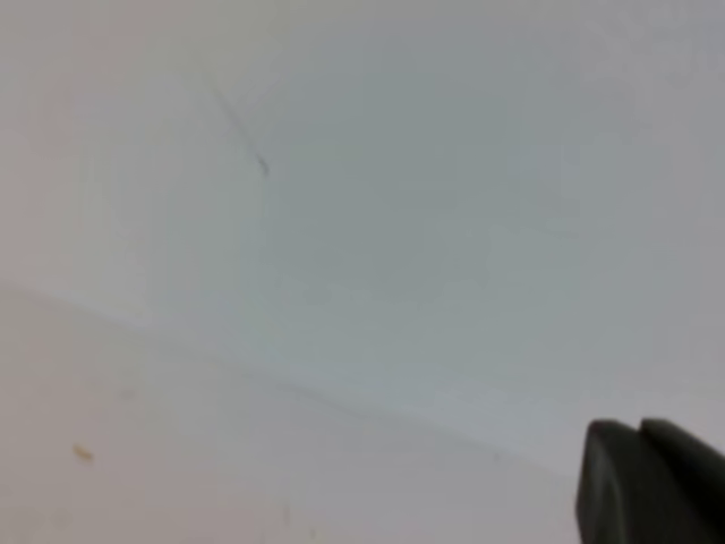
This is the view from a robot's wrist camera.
If you measured straight from the surface at 284,239 to the surface at 308,465 with a ruler, what would you get in millimetres? Answer in JSON.
Answer:
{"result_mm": 206}
How far away does the surface at 284,239 sit from the point where this was shot in millimetres? Answer in JSON.
Answer:
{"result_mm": 633}
Checking: how far is the surface at 578,389 from my camera right now in millimetres? Answer in JSON.
Answer:
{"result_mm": 657}
Find the distance between the surface at 262,236 and the surface at 389,173. (Unit: millimetres) Answer in JSON.
Answer:
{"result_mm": 138}
How much distance lies between the surface at 238,371 and the surface at 578,389, point to point in millimetres? Answer in JSON.
Answer:
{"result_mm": 332}
